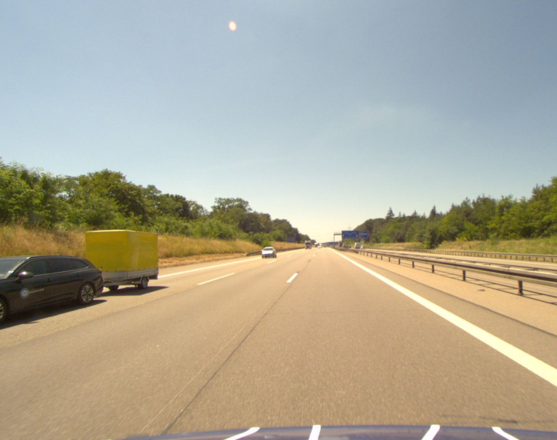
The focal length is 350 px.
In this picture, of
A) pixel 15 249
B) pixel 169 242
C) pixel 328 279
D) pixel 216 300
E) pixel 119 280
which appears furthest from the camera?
pixel 169 242

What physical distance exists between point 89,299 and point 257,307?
16.2ft

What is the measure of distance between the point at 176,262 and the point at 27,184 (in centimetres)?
1230

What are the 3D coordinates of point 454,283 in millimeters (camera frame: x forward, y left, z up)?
(12656, -6815, -2454)

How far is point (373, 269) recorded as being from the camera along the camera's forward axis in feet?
66.9

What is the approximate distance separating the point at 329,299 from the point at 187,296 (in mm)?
5009

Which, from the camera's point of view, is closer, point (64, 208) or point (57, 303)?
point (57, 303)

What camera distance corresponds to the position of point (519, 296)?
8.90 meters

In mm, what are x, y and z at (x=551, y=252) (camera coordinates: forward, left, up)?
(36789, -31526, -3782)

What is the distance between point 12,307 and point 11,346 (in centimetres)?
199

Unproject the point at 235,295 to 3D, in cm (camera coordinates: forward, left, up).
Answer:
(1197, 139, -262)

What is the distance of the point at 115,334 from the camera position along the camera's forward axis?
714 cm

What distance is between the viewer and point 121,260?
1312cm

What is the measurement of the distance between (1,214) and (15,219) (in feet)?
14.6

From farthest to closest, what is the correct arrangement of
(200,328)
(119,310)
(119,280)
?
1. (119,280)
2. (119,310)
3. (200,328)

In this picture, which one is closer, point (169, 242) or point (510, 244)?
point (169, 242)

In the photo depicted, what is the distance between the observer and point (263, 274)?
804 inches

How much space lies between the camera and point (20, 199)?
920 inches

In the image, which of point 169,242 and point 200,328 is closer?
point 200,328

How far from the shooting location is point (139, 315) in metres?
9.07

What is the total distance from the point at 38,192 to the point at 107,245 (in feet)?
50.7

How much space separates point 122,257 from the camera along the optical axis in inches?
517

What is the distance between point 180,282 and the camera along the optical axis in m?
17.3
